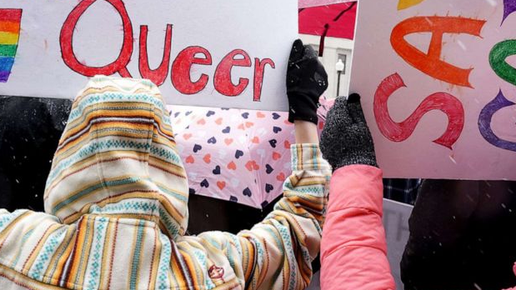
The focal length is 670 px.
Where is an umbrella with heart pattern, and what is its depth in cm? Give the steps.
Location: (234, 152)
Endpoints: (176, 137), (289, 164)
Size in pixels = sqrt((289 - 176)**2 + (164 - 137)**2) = 116 px
Actual size ~ 37.5 cm
Depth = focal length * actual size / size in pixels = 670 * 37.5 / 116 = 216.6 cm
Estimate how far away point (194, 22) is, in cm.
145.2
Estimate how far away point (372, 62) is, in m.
1.306
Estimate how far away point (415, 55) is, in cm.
132.2
